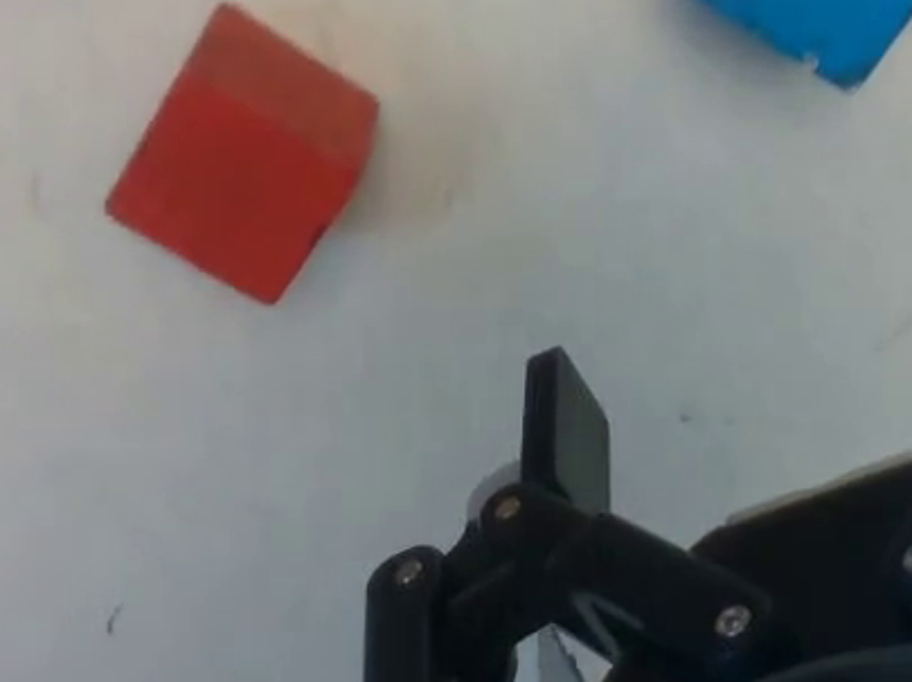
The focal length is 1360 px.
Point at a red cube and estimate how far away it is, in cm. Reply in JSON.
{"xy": [253, 154], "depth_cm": 34.5}
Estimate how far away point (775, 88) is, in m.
0.393
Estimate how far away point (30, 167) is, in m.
0.398
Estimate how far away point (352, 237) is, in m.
0.415
